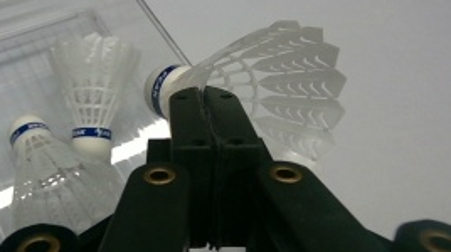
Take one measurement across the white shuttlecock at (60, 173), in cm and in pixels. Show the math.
Real size ≈ 6.2 cm
Endpoints: (17, 173), (116, 173)
Size in pixels = 116 - 17 = 99 px
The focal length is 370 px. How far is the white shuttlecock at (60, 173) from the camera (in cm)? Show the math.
Depth = focal length · real size / size in pixels = 370 · 6.2 / 99 = 23.2 cm
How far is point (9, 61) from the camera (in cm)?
28.7
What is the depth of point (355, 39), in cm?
35.7
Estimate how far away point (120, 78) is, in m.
0.240
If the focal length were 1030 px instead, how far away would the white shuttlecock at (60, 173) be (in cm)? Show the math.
Depth = focal length · real size / size in pixels = 1030 · 6.2 / 99 = 64.5 cm
